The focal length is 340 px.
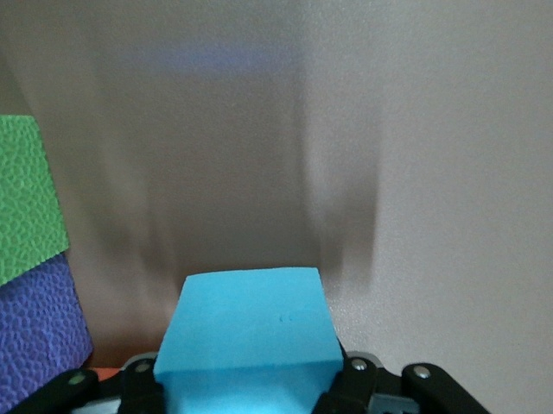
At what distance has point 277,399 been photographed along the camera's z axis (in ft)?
0.341

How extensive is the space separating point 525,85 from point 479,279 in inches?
3.52

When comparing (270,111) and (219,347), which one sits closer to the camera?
(219,347)

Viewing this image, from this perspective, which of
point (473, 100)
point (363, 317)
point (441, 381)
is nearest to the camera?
point (441, 381)

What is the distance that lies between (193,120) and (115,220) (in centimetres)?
6.1

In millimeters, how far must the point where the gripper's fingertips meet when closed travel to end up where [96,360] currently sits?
90

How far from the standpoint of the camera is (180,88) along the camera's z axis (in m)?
0.141

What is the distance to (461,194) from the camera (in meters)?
0.151

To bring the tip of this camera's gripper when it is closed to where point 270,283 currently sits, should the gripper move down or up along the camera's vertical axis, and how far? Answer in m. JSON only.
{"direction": "up", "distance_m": 0.027}

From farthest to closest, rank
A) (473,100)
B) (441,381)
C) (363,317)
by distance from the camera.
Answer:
1. (363,317)
2. (473,100)
3. (441,381)

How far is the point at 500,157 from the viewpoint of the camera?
0.146 metres

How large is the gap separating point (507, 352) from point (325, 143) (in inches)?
5.69

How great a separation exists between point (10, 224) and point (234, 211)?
87 mm

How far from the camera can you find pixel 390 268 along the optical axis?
0.160 meters

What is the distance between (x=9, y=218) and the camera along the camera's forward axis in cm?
12.7

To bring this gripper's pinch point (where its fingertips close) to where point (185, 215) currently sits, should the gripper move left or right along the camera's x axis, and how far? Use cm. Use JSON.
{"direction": "left", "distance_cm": 3.2}

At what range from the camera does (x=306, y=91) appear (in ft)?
0.462

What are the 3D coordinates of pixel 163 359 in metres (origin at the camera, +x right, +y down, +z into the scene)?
(-0.037, 0.048, 0.106)

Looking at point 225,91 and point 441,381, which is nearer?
point 441,381

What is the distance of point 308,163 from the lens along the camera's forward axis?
148 millimetres

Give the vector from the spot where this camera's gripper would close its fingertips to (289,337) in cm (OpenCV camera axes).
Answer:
(1.5, -1.6, -5.1)

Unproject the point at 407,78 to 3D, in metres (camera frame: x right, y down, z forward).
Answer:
(0.054, -0.054, 0.139)

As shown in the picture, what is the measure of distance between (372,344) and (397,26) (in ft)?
0.488

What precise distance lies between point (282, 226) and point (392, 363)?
9.5 cm

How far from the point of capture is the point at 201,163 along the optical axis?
0.489ft

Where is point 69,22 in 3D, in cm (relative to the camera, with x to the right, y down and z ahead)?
(-8.5, -7.6, 13.5)

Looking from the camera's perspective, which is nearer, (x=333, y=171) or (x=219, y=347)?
(x=219, y=347)
